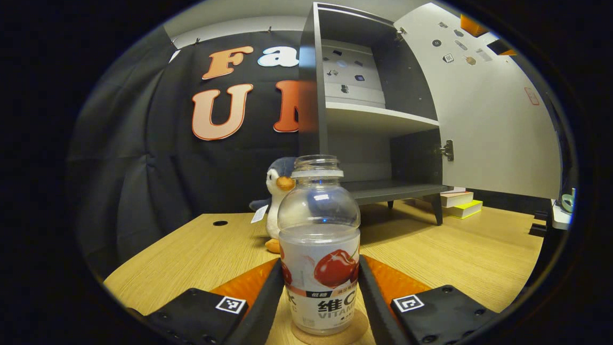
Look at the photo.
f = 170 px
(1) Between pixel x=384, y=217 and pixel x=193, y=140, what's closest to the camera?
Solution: It looks like pixel x=384, y=217 is nearer.
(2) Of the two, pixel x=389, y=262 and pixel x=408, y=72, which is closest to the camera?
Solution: I'd say pixel x=389, y=262.
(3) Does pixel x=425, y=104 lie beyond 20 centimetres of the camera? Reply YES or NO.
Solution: YES
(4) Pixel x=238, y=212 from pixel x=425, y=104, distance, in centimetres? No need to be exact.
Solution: Best guess: 85 centimetres.
